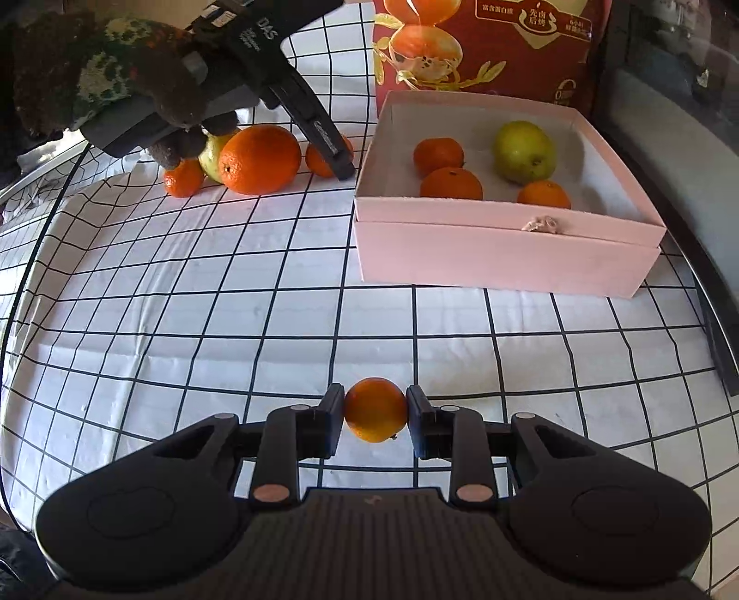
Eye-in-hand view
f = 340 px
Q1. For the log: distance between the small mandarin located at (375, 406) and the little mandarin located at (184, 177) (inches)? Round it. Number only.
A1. 13

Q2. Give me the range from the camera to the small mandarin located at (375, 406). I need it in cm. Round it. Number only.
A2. 12

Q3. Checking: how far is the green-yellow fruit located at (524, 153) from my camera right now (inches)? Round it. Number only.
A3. 10

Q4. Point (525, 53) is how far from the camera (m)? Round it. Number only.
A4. 0.24

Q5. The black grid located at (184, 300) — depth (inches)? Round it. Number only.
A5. 9

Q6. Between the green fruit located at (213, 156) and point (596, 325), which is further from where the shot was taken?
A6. green fruit located at (213, 156)

